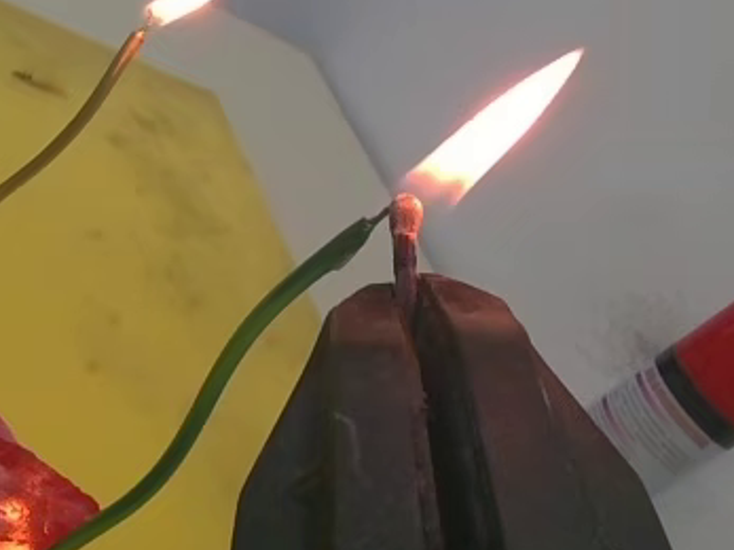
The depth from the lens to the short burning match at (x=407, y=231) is ten centimetres.
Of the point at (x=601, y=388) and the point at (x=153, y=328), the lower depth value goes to the point at (x=153, y=328).
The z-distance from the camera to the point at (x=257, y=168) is fifty-eight centimetres.
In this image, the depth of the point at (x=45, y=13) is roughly fifty-two centimetres.
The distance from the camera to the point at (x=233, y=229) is forty-eight centimetres.
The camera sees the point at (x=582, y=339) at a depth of sixty centimetres.
